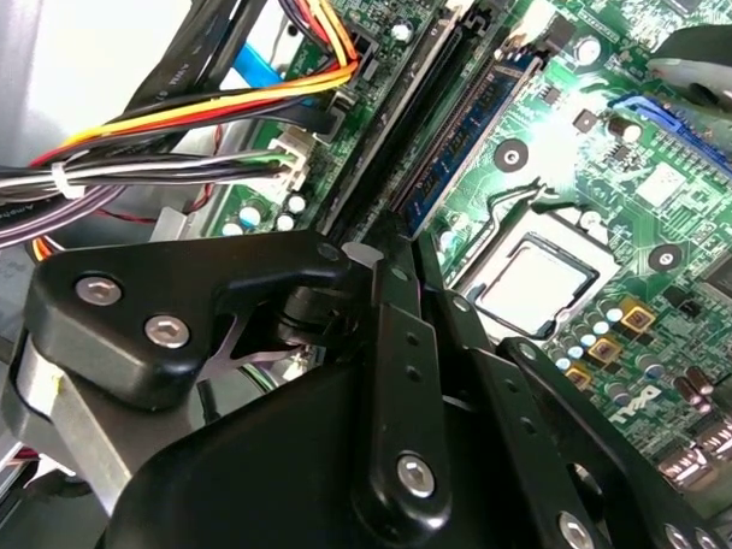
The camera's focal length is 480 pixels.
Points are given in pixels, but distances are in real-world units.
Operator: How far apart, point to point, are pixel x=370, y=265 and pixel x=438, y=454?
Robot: The real-world distance between pixel x=370, y=265 and pixel x=438, y=454 is approximately 6.8cm.
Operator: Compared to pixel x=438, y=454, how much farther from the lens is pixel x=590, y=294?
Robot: Relative to the camera, pixel x=590, y=294 is deeper than pixel x=438, y=454 by 11.5cm.
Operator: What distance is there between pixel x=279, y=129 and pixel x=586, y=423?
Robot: The vector from pixel x=279, y=129 to pixel x=586, y=423 has a length of 12.6cm.
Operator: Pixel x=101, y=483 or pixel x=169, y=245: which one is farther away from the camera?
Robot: Of pixel x=101, y=483 and pixel x=169, y=245, the camera is farther from pixel x=169, y=245.
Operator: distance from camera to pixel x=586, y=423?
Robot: The camera is separated from pixel x=586, y=423 by 10.4cm.
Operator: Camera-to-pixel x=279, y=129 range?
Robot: From the viewpoint of this photo, pixel x=279, y=129 is 16.1cm away.
